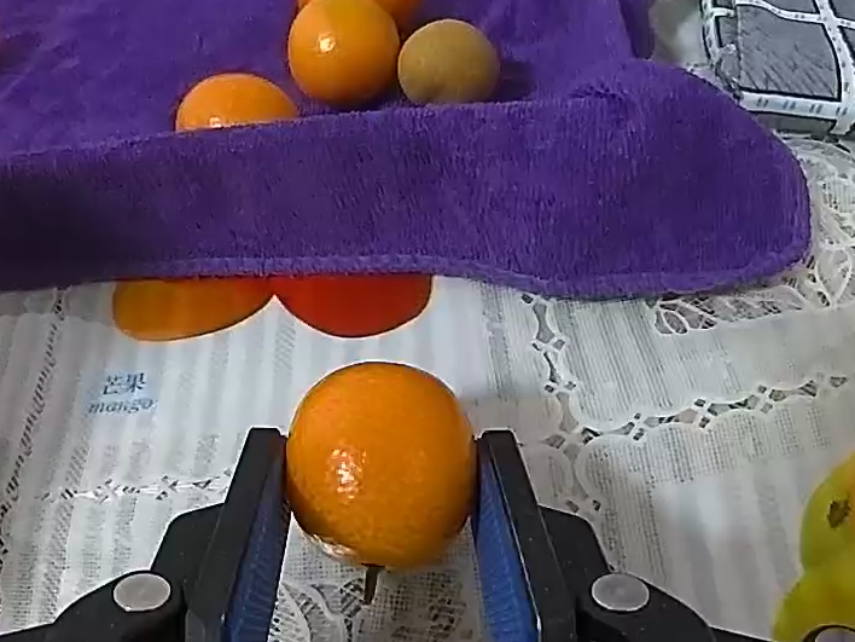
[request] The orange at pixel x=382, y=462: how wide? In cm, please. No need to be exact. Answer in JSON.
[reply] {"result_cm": 3}
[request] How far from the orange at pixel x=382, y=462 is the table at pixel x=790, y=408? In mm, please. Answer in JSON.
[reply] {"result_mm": 89}
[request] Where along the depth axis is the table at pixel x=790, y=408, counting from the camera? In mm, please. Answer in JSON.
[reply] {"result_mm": 133}
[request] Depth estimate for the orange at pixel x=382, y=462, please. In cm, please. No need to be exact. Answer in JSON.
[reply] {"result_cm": 10}
